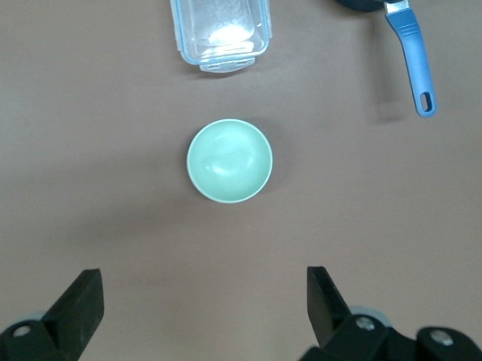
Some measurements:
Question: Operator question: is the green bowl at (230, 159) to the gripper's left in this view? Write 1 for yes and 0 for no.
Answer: 0

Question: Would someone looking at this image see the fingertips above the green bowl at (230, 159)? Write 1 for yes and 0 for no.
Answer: 0.

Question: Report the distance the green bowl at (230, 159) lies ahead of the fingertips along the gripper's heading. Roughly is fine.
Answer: 43cm.

